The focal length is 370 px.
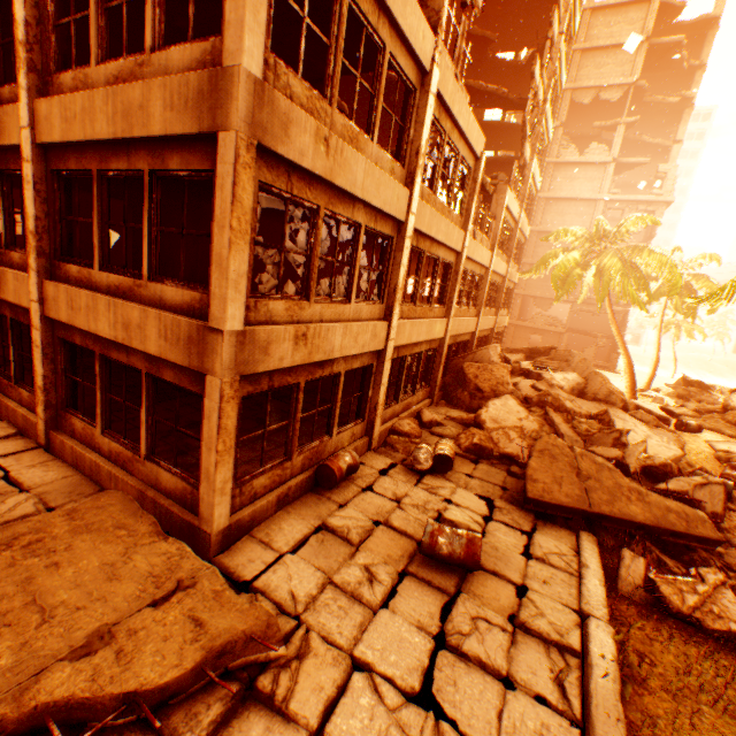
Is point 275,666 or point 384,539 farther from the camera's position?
point 384,539

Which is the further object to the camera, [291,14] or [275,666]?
[291,14]

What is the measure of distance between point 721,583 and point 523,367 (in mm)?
10268

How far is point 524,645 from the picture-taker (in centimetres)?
484

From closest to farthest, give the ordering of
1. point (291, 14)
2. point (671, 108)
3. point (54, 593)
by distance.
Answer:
point (54, 593), point (291, 14), point (671, 108)

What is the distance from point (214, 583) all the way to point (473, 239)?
1326 centimetres

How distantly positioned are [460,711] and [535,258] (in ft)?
130

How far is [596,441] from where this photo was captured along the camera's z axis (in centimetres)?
1087

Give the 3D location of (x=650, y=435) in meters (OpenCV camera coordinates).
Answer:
(10.58, 2.52, 13.80)

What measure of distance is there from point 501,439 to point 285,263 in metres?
11.6

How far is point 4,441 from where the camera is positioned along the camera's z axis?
25.2 ft

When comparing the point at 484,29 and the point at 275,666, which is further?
the point at 484,29

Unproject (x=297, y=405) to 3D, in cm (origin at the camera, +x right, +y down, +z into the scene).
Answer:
(-131, 69, 680)

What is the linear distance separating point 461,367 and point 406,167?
831 centimetres

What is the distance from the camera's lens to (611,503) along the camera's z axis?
7785mm

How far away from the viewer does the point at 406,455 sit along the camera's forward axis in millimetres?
10164

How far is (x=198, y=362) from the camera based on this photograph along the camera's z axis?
5109 millimetres

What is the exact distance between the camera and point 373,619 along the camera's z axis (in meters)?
4.89

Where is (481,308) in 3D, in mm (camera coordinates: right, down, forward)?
(5420, -2834, 17609)

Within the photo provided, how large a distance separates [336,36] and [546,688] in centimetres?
918

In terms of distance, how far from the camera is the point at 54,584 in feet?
13.6

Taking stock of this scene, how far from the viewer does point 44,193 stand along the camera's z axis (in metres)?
6.66

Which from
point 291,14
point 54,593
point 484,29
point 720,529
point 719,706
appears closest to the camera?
point 54,593
